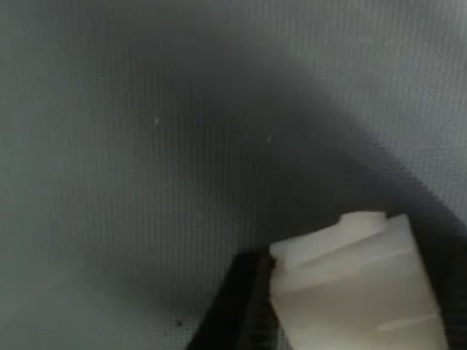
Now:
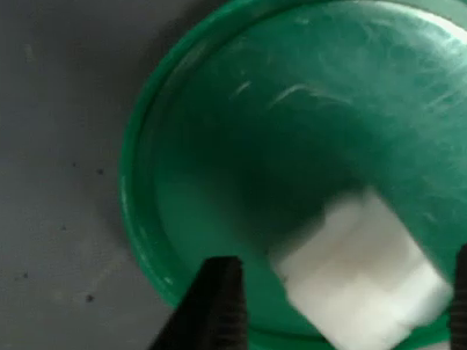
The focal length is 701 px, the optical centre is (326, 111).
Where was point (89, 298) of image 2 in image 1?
out of view
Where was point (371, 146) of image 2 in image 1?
out of view
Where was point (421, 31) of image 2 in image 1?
out of view
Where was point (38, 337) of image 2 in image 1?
out of view
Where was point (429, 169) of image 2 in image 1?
out of view
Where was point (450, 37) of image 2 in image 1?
out of view
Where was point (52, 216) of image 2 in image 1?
out of view
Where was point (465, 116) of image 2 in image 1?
out of view
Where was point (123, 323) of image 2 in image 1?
out of view
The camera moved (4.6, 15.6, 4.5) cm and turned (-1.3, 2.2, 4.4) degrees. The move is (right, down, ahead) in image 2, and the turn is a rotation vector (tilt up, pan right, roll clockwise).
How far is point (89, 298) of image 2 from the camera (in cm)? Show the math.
Match in image 1: out of view, so can't triangulate
Depth by eye ≈ 15.5 cm
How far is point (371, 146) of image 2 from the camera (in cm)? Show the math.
Match in image 1: out of view, so can't triangulate
Depth by eye ≈ 13.9 cm
